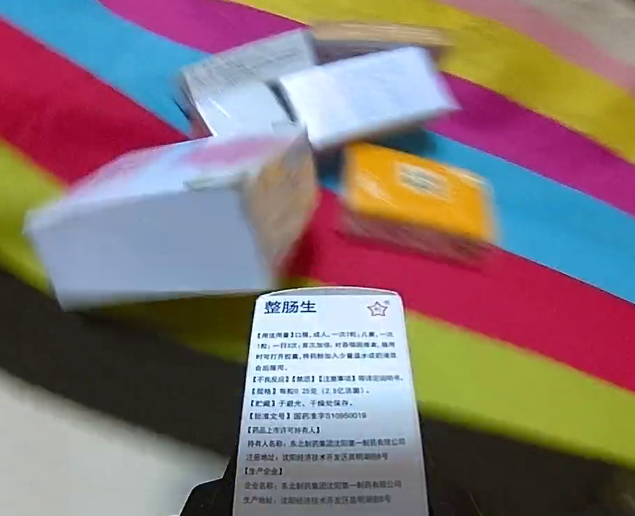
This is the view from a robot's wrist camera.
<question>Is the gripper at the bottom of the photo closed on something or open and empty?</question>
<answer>Closed on a box</answer>
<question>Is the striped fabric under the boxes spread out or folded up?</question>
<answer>Spread out</answer>
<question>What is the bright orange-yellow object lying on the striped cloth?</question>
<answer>It is a small orange-yellow box.</answer>
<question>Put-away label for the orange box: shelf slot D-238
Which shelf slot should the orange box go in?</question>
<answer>Slot D-238</answer>
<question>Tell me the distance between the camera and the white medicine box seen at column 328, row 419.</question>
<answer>8.9 cm</answer>
